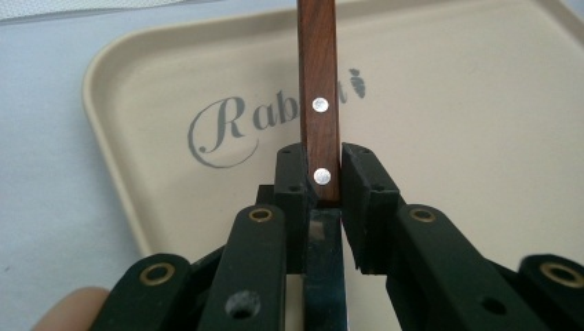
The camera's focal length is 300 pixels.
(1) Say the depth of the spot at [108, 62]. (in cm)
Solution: I'd say 11.7 centimetres.
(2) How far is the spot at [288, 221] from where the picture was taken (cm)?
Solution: 7.7 centimetres, roughly.
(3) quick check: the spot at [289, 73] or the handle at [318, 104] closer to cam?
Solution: The handle at [318, 104].
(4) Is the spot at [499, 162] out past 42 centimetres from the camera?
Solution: no
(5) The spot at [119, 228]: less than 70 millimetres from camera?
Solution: no
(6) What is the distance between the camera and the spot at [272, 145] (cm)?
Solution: Roughly 13.3 centimetres from the viewpoint.
